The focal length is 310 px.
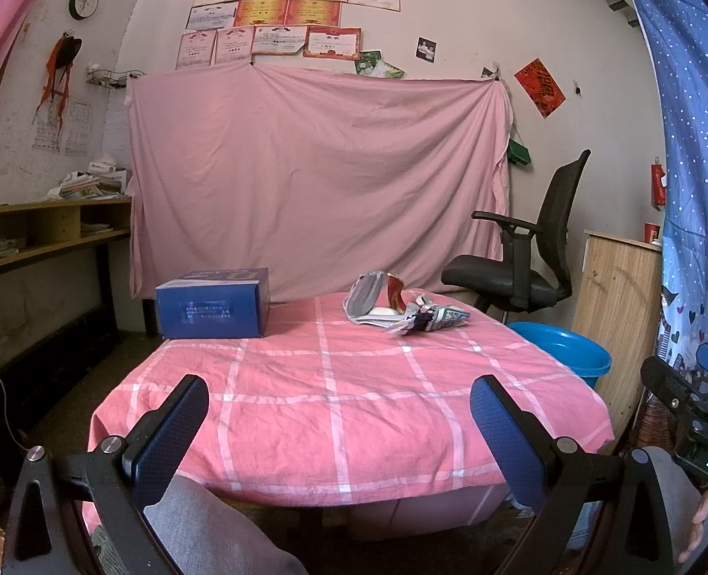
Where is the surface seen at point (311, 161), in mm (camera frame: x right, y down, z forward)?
(-185, -567, 1313)

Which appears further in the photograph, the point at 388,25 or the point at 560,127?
the point at 560,127

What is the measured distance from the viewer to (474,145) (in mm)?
1376

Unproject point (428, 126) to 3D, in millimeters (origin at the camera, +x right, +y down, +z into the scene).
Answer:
(368, -779, 1335)

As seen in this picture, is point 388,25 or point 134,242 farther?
point 388,25

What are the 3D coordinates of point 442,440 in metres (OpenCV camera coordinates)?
(0.080, 0.135, 0.244)

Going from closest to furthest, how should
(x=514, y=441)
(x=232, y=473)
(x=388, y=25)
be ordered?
1. (x=514, y=441)
2. (x=232, y=473)
3. (x=388, y=25)

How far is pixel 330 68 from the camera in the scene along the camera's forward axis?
1.230 m

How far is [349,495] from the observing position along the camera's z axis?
0.754 ft

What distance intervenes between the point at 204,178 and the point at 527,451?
1.470m

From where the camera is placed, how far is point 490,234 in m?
1.492

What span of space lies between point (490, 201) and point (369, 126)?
713 mm

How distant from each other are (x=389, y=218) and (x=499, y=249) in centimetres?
59.0

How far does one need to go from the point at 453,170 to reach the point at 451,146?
12.5 cm

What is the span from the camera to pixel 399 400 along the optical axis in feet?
0.959

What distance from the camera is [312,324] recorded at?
469mm

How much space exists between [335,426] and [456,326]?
29.9 centimetres

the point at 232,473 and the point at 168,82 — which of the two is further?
the point at 168,82

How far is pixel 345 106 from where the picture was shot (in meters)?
1.274

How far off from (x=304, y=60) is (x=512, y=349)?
4.922ft

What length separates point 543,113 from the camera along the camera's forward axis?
1.418 m

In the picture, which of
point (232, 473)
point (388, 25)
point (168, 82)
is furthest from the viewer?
point (388, 25)

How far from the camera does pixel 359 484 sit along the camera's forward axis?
23.1cm
